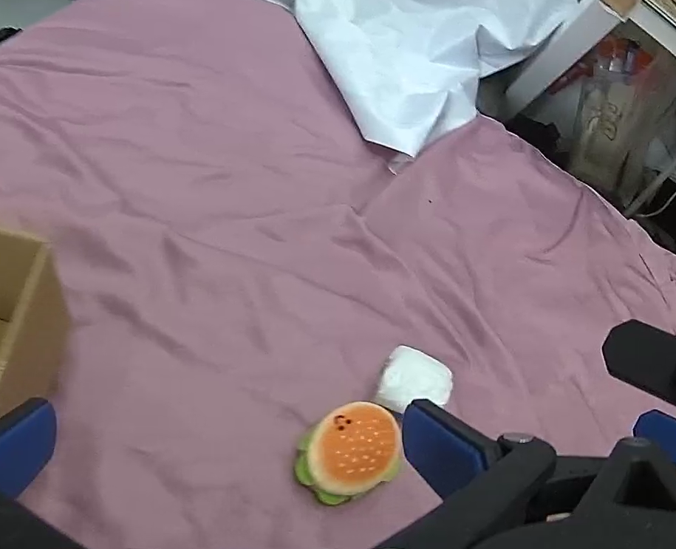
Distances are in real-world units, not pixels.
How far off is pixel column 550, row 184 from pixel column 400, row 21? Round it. About 0.28 m.
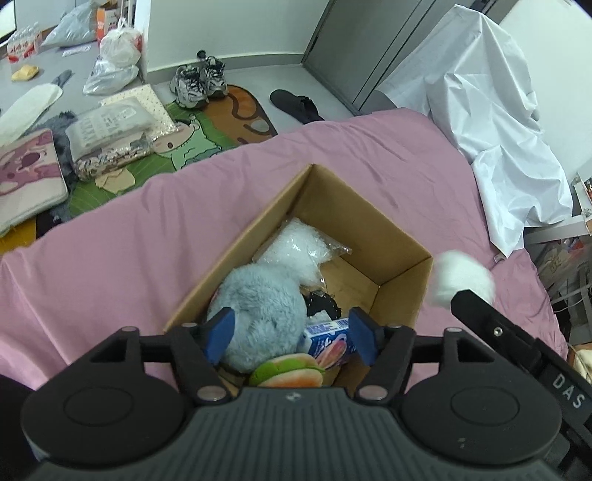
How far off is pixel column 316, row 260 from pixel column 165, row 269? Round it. About 0.15 m.
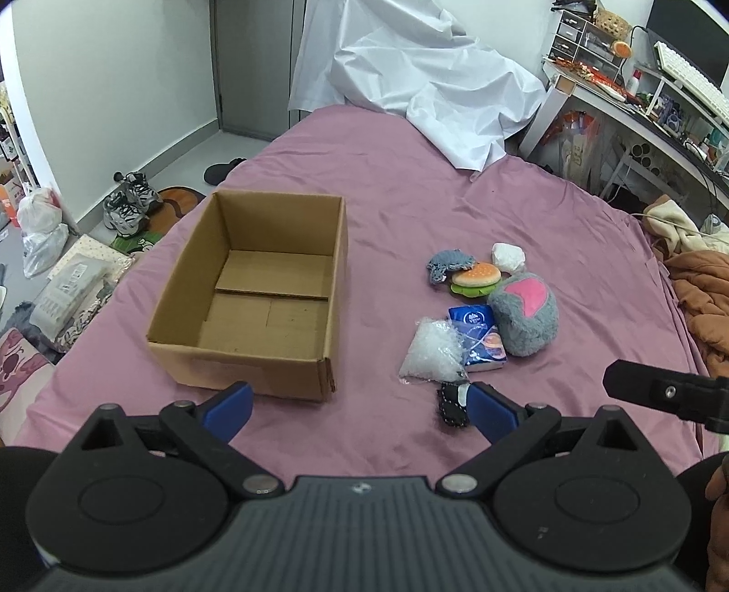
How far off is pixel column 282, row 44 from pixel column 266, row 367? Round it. About 1.40 m.
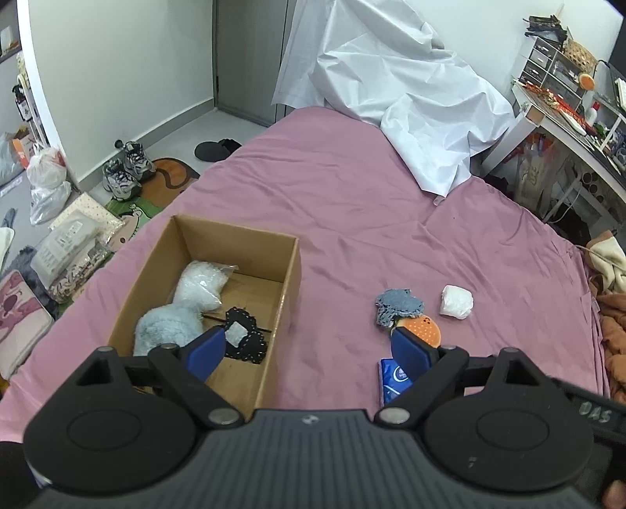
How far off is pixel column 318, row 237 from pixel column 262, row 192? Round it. About 0.13 m.
